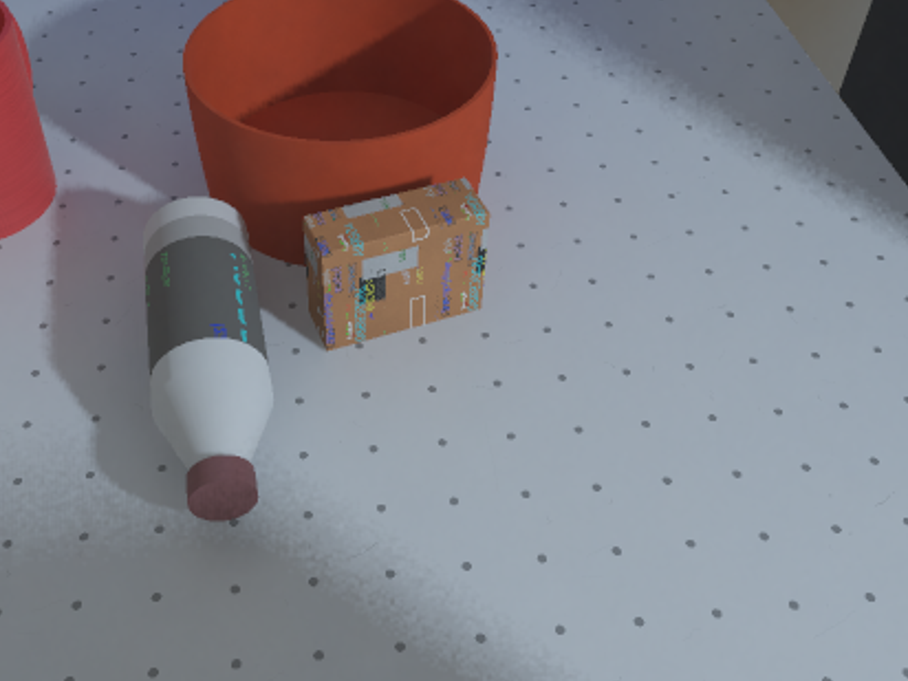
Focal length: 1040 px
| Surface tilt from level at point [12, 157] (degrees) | 90 |
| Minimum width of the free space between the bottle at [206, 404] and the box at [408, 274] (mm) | 27 |
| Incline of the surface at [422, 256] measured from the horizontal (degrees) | 90 |
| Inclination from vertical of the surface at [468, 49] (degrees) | 2 |
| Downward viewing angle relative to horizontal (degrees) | 47 |
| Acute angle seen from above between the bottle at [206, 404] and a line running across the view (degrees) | 76 |
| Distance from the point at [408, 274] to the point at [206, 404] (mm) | 128 |
